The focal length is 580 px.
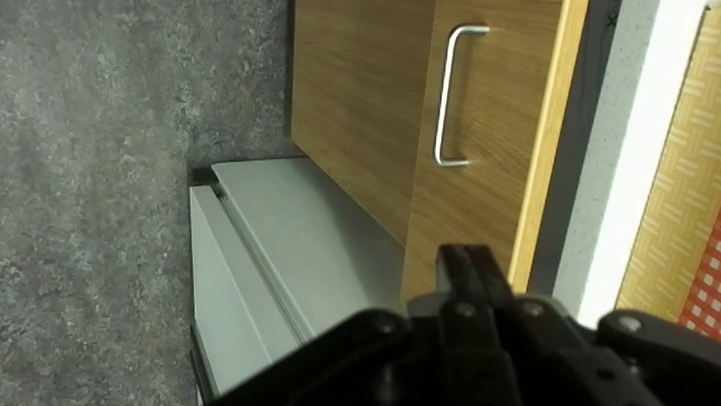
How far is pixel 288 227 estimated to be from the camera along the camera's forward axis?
926 mm

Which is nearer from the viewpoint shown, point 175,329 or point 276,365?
point 276,365

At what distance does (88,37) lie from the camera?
40.20 inches

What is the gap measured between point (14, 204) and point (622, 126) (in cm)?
106.8

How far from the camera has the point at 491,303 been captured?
0.134 m

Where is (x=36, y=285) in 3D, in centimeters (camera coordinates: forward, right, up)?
(114.3, -64.0, -16.3)

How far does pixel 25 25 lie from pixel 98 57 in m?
0.121

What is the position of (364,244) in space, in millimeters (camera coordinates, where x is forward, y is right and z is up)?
(880, 6, -63)

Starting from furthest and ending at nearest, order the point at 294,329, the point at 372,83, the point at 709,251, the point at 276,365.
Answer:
the point at 372,83 > the point at 294,329 > the point at 709,251 > the point at 276,365

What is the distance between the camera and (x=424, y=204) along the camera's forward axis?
0.540 meters

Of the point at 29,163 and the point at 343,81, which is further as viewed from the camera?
the point at 29,163

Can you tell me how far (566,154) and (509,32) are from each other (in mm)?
97

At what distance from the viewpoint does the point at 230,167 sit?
1175 mm

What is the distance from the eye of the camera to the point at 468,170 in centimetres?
47.2

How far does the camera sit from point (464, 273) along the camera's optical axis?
148 mm

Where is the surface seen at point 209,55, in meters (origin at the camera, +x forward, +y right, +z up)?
(1.113, -0.288, 0.282)

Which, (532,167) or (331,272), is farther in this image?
(331,272)

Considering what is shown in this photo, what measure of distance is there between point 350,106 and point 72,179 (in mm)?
598

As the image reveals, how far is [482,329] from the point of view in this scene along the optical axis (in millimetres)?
118

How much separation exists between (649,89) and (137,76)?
0.939m

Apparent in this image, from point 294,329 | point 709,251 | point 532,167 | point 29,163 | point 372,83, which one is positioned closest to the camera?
point 709,251

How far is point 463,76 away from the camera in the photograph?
46.9 cm

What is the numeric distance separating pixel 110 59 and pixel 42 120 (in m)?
0.164
